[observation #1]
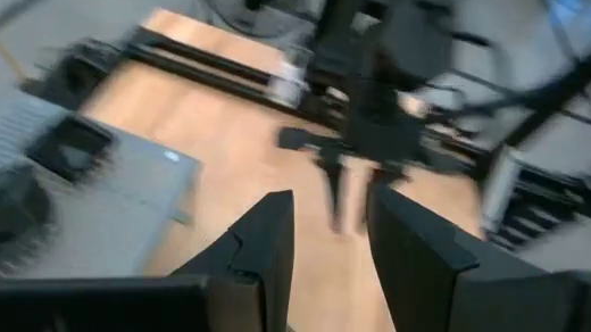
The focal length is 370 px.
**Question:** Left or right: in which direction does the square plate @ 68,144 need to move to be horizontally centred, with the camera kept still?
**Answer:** Right.

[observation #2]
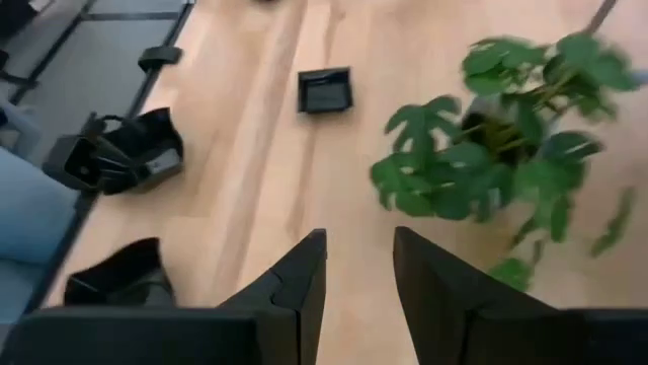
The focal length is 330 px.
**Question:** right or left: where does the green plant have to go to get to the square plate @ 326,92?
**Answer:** Left.

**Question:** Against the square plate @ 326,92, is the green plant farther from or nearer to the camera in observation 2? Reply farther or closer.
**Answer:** Closer.

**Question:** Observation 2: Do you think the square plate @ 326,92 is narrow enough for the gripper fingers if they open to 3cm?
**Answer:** Nope.

